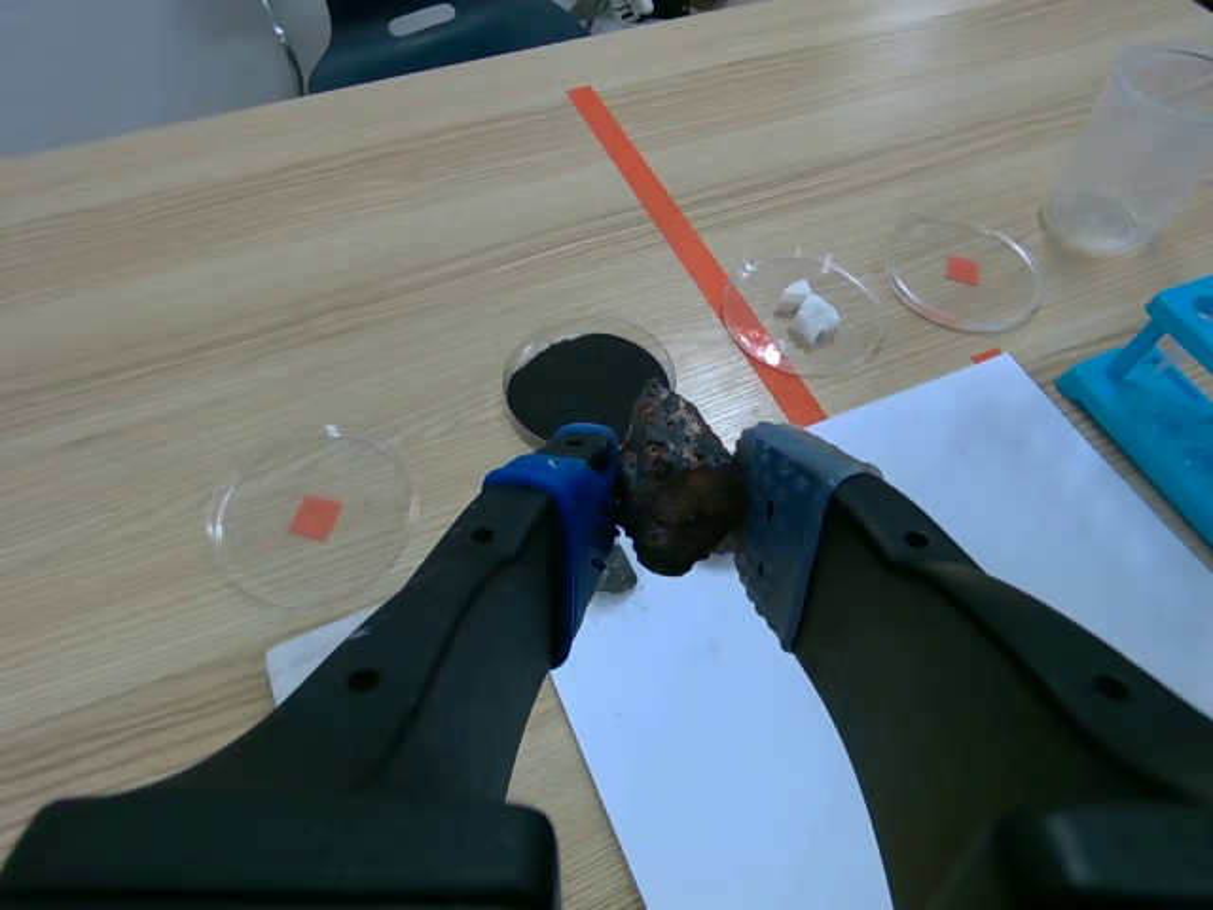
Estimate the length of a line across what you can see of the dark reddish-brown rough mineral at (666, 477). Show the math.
True span: about 2.3 cm
Edges: (622, 500), (725, 448)
Span in pixels = sqrt((725 - 622)^2 + (500 - 448)^2) = 115 px
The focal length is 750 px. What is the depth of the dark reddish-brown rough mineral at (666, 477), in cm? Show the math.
Distance from the camera = focal length * true span / span in pixels = 750 * 2.3 / 115 = 15.0 cm
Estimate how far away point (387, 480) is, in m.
0.358
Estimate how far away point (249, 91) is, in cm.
100.4
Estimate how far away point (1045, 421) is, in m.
0.388
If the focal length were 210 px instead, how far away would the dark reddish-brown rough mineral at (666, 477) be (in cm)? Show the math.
Distance from the camera = focal length * true span / span in pixels = 210 * 2.3 / 115 = 4.2 cm
